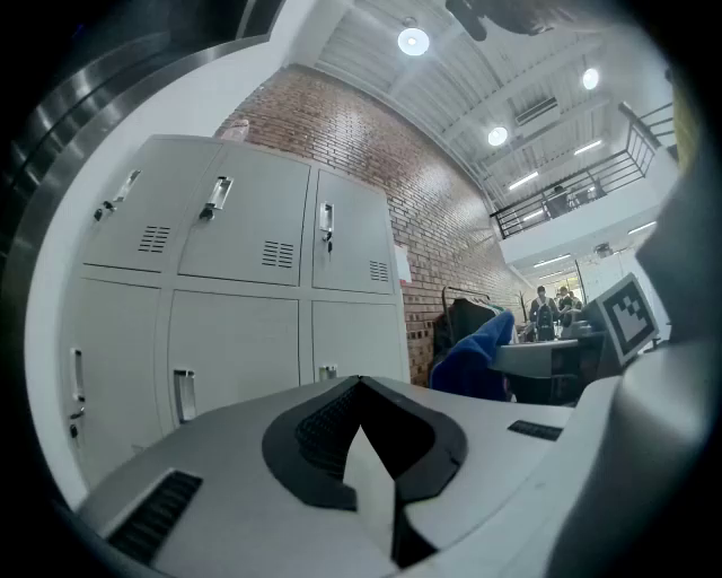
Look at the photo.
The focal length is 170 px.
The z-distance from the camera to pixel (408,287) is 1.2 meters.
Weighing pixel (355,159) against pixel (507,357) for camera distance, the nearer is pixel (507,357).
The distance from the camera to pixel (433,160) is 2.5 meters.
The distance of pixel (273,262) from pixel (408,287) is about 1.0 meters.
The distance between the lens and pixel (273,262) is 0.3 meters.
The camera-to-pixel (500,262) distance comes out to 3.1 meters.
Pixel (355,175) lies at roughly 1.2 meters from the camera.
